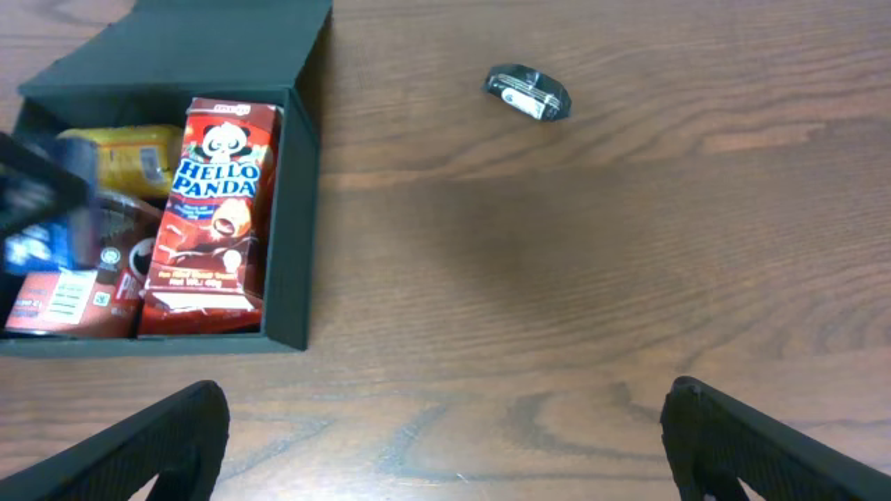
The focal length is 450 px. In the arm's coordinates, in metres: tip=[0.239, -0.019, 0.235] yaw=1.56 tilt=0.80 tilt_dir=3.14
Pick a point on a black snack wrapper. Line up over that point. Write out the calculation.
Black snack wrapper: at (526, 89)
Going straight down, the gripper lands at: (444, 421)
Offset right in the picture ≈ 0.071 m
Offset up in the picture ≈ 0.272 m
Picture right, in the arm's axes = (cos(yaw), sin(yaw)) = (cos(1.56), sin(1.56)) = (0.011, 1.000)
Picture up, in the arm's axes = (-sin(yaw), cos(yaw)) = (-1.000, 0.011)
Move = offset right * picture right + offset up * picture up = 0.071 * (0.011, 1.000) + 0.272 * (-1.000, 0.011) = (-0.271, 0.074) m
Goal = tip + move = (0.239, -0.019) + (-0.271, 0.074) = (-0.032, 0.055) m
Length of the move = sqrt((-0.271)^2 + 0.074^2) = 0.281 m
Lined up already (within 0.02 m)? 0.281 >= 0.02, so no
